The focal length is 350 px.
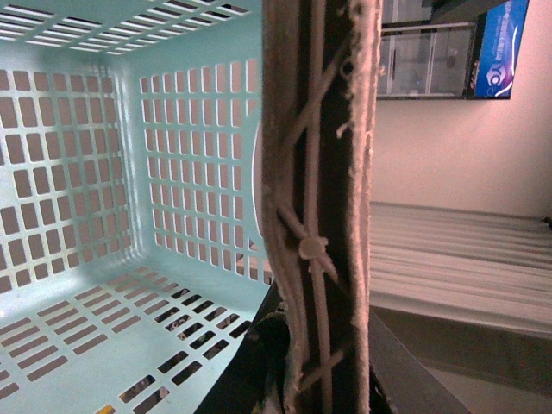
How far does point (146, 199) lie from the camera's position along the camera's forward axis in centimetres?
35.4

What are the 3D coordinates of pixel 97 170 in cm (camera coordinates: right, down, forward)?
(-16.5, -3.8, 31.6)

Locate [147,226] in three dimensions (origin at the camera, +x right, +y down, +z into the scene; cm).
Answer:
(-13.4, 1.6, 36.1)

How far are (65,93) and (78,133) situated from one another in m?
0.033

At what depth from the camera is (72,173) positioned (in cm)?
29.8

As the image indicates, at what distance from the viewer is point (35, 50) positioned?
0.257m

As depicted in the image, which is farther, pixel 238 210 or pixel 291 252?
pixel 238 210

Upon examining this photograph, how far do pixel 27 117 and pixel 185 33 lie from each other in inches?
5.44

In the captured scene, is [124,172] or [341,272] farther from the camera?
[124,172]

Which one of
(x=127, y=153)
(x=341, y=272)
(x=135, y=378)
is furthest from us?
(x=127, y=153)

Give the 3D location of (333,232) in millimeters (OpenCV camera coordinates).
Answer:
(12, 4, 72)

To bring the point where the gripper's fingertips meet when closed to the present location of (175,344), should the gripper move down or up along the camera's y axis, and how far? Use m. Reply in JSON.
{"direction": "down", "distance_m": 0.084}

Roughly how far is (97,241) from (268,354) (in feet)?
1.018

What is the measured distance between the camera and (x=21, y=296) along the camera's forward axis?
0.936 ft

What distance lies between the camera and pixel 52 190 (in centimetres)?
28.8

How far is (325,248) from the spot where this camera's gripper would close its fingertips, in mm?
33

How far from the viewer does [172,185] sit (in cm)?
33.9

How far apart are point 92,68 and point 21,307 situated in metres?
0.211

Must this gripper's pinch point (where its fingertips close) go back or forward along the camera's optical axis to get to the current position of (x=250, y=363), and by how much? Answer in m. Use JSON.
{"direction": "back", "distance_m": 0.033}

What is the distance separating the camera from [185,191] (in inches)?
13.15

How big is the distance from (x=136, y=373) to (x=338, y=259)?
0.235 m

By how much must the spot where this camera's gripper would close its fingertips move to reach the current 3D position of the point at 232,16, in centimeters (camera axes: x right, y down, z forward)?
(-3.8, -15.4, 13.0)

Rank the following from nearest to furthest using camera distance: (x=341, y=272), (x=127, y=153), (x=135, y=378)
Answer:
(x=341, y=272), (x=135, y=378), (x=127, y=153)

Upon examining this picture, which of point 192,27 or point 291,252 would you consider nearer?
point 291,252

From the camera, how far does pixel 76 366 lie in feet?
0.815

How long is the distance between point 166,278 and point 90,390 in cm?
12.3

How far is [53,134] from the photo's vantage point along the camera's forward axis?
11.05 inches
